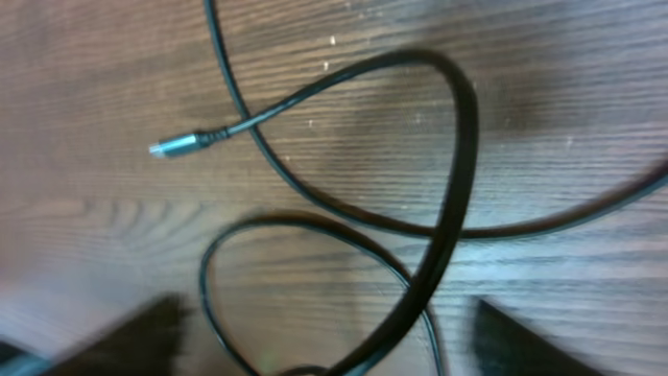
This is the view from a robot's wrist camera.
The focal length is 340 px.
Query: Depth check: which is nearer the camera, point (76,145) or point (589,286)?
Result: point (589,286)
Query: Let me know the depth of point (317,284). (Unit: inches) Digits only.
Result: 8.0
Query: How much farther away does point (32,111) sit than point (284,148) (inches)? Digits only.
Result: 3.2
